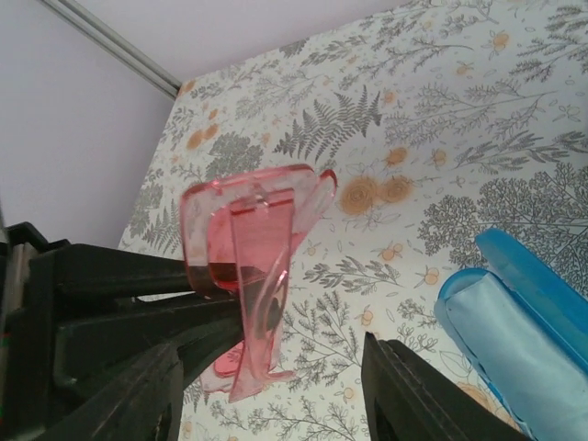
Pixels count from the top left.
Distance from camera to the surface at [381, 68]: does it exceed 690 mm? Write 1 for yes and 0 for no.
0
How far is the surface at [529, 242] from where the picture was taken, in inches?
Roughly 12.3 in from the viewpoint.
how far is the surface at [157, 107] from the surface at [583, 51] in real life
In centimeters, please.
My estimate is 71.4 cm.
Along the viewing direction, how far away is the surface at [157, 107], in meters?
The surface at [157, 107] sits about 0.814 m away.
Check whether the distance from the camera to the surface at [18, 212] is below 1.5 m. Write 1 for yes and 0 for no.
1
